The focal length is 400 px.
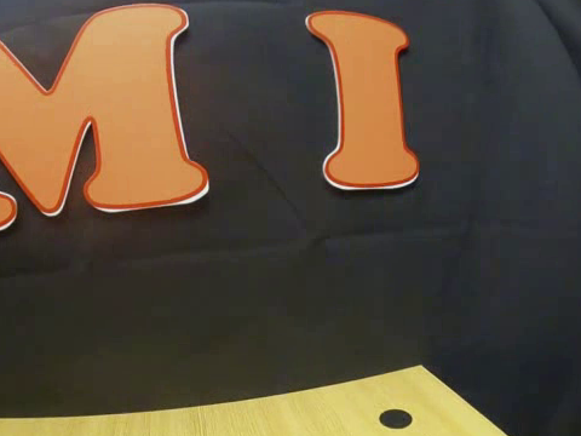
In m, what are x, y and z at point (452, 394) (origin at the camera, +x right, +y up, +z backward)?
(0.334, -0.337, -0.652)

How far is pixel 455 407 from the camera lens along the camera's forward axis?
1.990 ft

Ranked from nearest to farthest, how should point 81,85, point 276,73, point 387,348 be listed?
point 81,85 → point 276,73 → point 387,348

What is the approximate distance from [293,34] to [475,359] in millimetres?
773

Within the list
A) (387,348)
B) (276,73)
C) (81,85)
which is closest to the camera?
(81,85)

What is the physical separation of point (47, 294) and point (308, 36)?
557 mm

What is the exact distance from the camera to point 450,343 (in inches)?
28.95

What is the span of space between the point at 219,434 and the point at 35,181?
0.488m

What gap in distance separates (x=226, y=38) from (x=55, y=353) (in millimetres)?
568

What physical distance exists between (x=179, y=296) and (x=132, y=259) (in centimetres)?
8.9

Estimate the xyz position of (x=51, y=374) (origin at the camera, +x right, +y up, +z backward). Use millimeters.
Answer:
(-356, -258, -476)

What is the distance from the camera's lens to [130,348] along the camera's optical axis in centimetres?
51.4

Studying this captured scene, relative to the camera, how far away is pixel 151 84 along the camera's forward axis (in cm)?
46.3

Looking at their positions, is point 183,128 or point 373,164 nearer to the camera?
point 183,128

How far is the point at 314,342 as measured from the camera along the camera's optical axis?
0.620m

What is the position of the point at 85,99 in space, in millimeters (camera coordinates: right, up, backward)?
(-233, 183, -435)

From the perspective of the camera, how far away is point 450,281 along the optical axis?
69.6cm

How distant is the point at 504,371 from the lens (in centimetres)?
83.1

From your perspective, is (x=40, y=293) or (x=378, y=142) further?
(x=378, y=142)

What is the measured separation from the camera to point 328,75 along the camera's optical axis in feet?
1.798

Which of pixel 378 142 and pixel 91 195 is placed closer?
pixel 91 195

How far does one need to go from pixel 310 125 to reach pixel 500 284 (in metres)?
0.532

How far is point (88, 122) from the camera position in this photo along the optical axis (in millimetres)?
438
